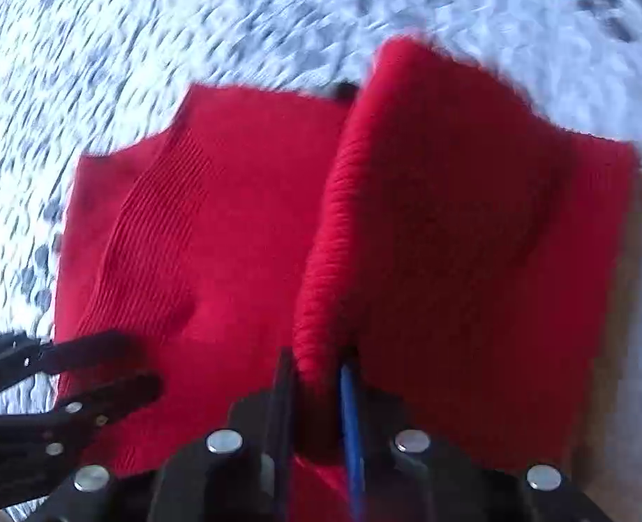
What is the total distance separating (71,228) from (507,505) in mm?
310

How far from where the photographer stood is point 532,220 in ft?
0.594

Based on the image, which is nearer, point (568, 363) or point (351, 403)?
point (351, 403)

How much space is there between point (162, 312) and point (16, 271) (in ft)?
0.590

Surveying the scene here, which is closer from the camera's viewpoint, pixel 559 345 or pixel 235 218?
pixel 559 345

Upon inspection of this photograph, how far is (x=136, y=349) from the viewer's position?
9.55 inches

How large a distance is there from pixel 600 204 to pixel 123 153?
1.024 ft

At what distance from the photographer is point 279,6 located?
29.8 centimetres

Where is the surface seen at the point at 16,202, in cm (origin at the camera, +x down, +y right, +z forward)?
(-5.4, -28.2, 32.3)

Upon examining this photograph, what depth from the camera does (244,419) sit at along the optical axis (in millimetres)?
92

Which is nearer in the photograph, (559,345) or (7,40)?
(559,345)

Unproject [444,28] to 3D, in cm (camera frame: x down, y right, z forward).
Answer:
(-16.2, 8.6, 25.9)

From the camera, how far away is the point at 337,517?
7.68 inches

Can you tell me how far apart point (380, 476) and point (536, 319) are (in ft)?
0.440

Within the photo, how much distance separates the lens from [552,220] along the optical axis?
0.607ft

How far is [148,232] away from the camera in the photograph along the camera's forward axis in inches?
10.09

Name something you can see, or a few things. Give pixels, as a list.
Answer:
- sweater (454,217)

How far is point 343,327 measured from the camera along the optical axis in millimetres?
121
